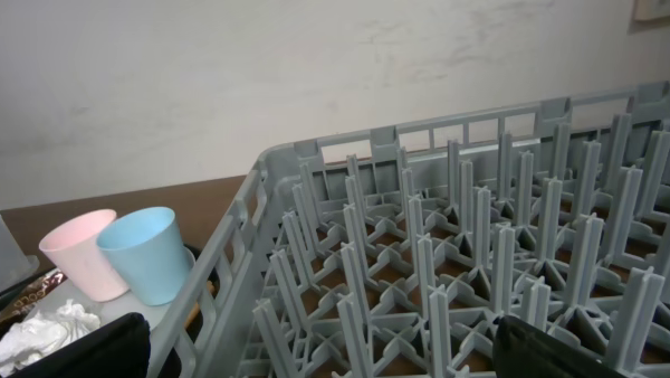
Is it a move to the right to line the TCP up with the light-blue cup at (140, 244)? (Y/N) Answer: N
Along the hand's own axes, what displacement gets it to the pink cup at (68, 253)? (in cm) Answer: 25.0 centimetres to the left / 12.5 centimetres down / 22.9 centimetres forward
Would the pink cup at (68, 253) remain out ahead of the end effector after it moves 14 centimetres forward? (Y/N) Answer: Y
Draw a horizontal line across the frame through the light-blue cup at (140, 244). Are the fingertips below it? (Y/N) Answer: Y
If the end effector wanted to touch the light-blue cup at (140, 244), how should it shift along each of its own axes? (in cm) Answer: 16.6 centimetres to the left / 10.3 centimetres down / 21.1 centimetres forward
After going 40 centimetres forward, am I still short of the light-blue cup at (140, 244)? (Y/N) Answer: N
